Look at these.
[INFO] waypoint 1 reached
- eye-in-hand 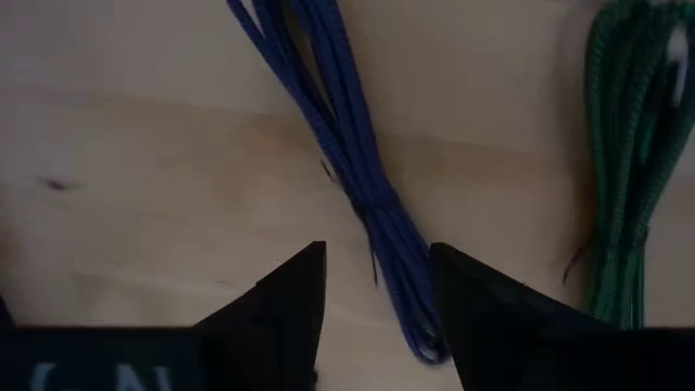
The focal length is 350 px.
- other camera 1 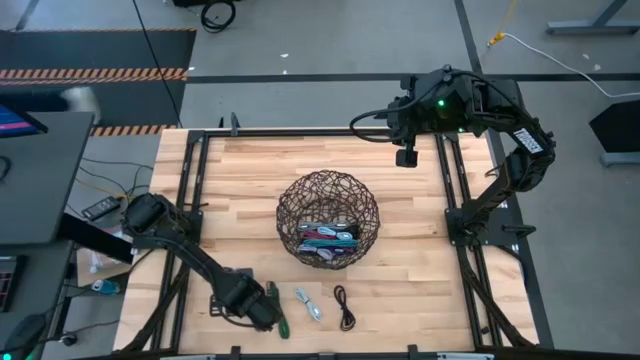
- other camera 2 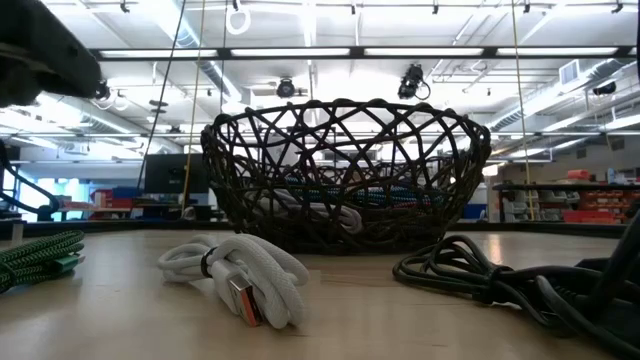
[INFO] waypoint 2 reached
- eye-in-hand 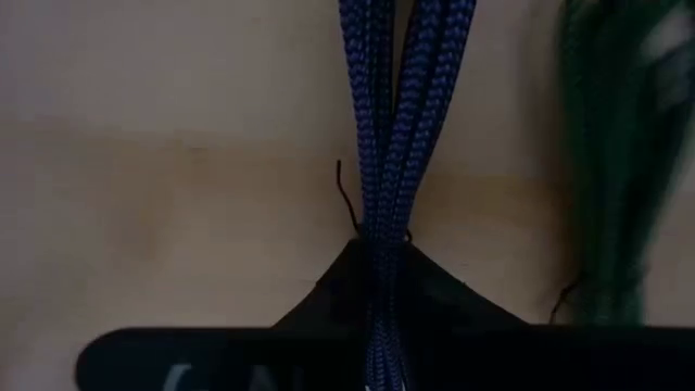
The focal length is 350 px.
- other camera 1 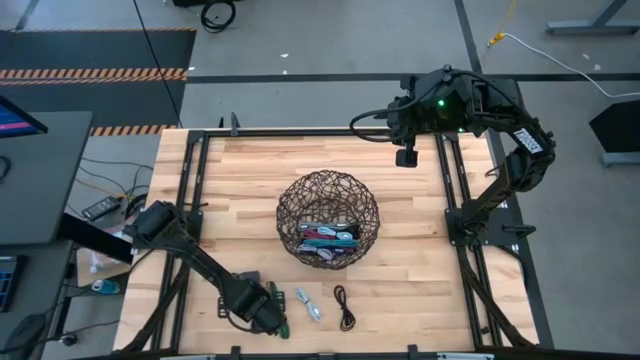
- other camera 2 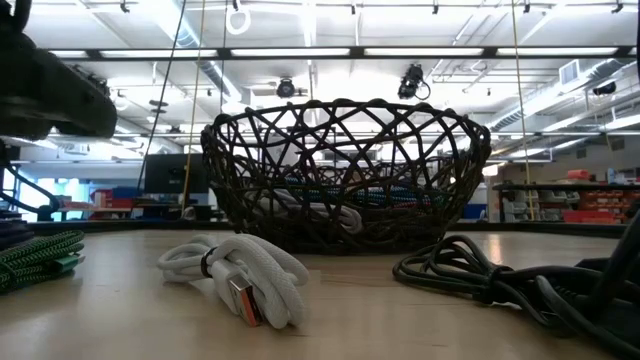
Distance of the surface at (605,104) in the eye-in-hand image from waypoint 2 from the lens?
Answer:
0.083 meters.
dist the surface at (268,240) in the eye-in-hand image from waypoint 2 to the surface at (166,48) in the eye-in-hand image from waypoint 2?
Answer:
0.067 meters.
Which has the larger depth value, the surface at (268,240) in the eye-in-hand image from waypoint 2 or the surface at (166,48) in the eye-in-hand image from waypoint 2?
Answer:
The surface at (268,240) in the eye-in-hand image from waypoint 2.
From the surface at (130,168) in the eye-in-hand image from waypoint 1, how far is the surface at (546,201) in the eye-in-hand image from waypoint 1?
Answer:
0.178 meters.
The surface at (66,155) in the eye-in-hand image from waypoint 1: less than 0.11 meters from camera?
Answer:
No.
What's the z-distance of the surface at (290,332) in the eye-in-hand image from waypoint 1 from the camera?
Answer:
0.063 meters.
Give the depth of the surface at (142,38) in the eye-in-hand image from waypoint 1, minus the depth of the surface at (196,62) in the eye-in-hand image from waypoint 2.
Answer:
0.030 meters.
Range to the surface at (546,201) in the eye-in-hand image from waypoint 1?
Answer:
0.134 meters.
